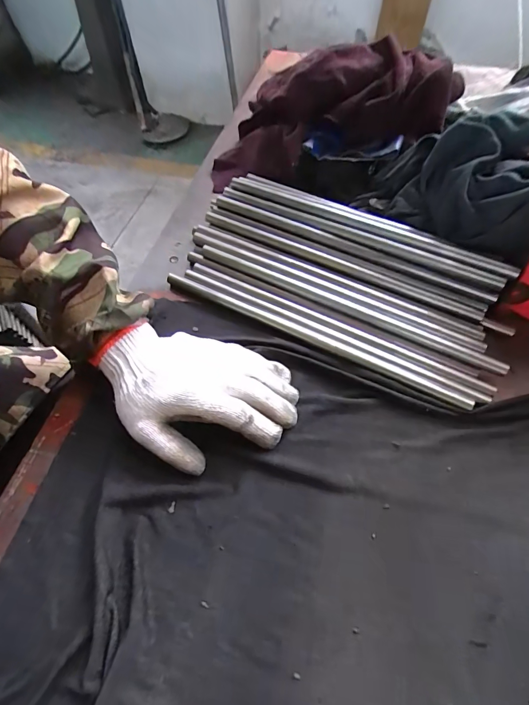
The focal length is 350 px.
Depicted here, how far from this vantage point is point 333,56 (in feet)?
1.49

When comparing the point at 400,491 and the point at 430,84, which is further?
the point at 430,84

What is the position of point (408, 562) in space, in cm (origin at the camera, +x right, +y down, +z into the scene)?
(11.3, 16.4, 27.6)

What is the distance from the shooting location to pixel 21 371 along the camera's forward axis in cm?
42.5

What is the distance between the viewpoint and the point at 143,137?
64.71 inches

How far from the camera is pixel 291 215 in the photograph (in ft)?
1.42

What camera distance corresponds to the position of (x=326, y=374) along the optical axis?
0.36 m

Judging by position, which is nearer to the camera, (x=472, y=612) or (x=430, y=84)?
(x=472, y=612)

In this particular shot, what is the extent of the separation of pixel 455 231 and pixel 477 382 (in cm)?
17.2

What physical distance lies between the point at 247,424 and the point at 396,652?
0.622 ft

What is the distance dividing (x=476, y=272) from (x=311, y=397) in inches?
8.54

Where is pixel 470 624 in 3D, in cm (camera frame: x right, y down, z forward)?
(14.7, 19.5, 25.3)

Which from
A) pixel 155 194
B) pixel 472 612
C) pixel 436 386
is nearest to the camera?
pixel 472 612

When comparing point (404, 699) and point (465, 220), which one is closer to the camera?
point (404, 699)

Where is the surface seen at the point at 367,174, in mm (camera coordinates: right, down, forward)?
(141, -244, 485)

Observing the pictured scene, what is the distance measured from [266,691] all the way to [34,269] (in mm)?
347

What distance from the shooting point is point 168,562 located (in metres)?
0.28

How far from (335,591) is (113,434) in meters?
0.23

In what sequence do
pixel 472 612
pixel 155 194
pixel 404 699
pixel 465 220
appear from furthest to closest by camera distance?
pixel 155 194, pixel 465 220, pixel 472 612, pixel 404 699

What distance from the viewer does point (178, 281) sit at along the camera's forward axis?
16.36 inches

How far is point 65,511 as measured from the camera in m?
0.30

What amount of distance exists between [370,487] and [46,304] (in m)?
0.31

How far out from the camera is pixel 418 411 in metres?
0.34
